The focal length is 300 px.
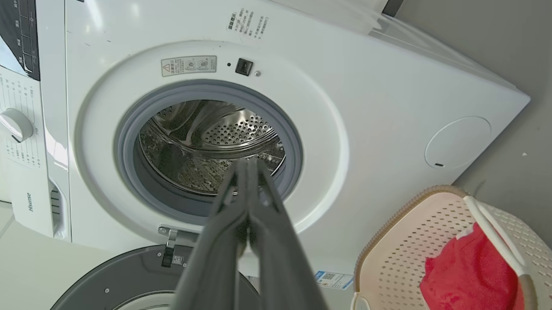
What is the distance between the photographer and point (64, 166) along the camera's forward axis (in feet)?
1.622

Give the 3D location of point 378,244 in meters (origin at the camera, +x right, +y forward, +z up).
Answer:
(0.196, 0.601, -0.173)

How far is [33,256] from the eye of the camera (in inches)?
42.17

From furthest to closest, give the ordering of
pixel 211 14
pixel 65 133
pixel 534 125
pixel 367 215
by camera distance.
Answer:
pixel 367 215 → pixel 534 125 → pixel 65 133 → pixel 211 14

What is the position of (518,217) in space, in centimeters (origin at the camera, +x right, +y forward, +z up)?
(39.4, 51.9, -10.2)

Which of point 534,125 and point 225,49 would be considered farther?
point 534,125

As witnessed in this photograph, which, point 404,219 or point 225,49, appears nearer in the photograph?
point 225,49

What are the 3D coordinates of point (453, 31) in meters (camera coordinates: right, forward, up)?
(0.411, 0.731, 0.289)

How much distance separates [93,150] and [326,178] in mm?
428

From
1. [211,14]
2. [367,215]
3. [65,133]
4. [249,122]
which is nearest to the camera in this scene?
[211,14]

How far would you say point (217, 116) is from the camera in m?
0.899

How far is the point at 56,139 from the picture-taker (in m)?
0.460

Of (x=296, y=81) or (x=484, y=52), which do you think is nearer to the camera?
(x=296, y=81)

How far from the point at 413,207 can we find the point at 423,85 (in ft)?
0.679

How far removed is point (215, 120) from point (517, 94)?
697mm

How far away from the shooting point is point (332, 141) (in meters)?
0.533

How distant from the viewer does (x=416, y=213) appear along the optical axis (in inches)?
21.52

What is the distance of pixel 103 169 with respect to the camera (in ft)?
1.720

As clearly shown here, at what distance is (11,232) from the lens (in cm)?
110.7

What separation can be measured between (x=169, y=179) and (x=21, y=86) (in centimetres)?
32.5

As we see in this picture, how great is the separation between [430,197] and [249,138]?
56.2 cm

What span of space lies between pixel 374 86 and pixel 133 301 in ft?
1.868

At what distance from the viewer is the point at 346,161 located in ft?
1.792
